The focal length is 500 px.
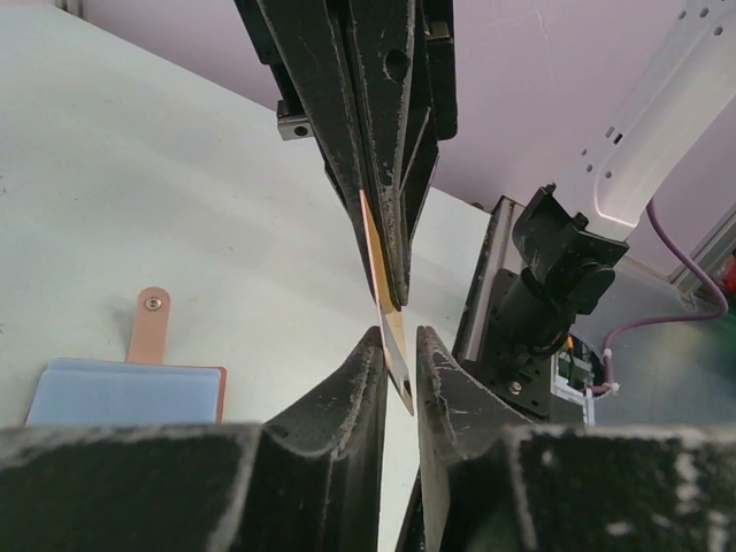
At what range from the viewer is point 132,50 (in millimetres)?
722

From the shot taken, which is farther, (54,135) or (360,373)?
(54,135)

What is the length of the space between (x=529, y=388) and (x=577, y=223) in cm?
15.0

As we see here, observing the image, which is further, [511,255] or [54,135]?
[511,255]

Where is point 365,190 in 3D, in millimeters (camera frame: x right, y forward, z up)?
(-1, 168, 29)

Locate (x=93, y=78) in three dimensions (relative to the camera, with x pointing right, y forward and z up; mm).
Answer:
(-331, 623, 239)

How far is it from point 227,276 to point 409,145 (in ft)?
0.92

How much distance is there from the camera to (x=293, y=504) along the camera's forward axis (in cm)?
4.0

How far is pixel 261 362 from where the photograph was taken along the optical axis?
37.3 cm

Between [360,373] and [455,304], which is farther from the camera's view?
[455,304]

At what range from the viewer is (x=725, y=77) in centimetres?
31.0

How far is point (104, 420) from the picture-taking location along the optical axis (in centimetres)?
29.7

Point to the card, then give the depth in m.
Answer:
(382,277), 0.174 m

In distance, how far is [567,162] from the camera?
684mm

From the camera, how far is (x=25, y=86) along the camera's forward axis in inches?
22.02

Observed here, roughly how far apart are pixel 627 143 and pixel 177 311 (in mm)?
361

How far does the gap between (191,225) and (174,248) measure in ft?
0.13

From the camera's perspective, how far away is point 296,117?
219mm
